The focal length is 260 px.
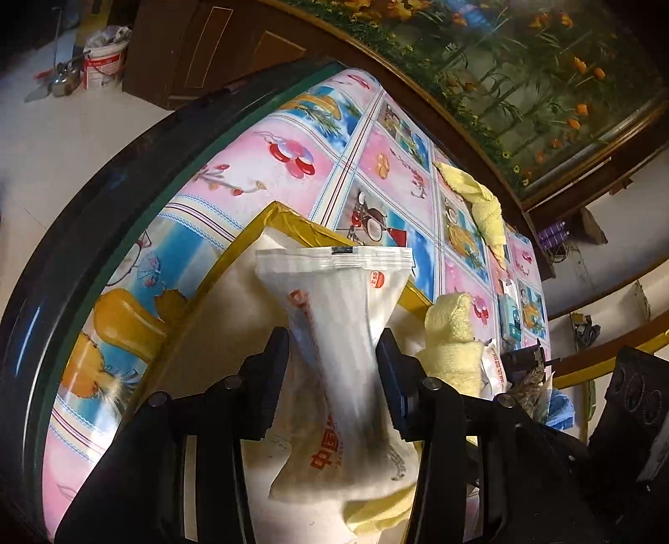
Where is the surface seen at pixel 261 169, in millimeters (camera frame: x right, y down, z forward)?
(-53, -79, 179)

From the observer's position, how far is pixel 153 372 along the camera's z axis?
9.5cm

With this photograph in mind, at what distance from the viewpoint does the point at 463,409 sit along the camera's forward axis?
6.3 centimetres

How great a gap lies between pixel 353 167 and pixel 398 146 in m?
0.152

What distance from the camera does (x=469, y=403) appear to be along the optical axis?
2.75 inches

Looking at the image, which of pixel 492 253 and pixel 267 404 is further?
pixel 492 253

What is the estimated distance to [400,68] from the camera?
2.809 ft

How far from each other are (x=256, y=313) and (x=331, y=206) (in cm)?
11.9

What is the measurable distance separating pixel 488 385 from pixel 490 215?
0.301 m

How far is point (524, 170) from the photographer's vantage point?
3.525ft

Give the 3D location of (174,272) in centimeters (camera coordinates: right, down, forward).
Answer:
(-8.5, -0.1, 12.1)

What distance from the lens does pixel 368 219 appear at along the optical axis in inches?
9.33

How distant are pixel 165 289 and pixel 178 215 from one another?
0.047 metres

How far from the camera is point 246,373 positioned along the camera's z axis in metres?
0.083

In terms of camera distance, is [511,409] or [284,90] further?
[284,90]

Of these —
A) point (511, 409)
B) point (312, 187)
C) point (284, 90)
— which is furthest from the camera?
point (284, 90)

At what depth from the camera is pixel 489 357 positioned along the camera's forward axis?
253mm
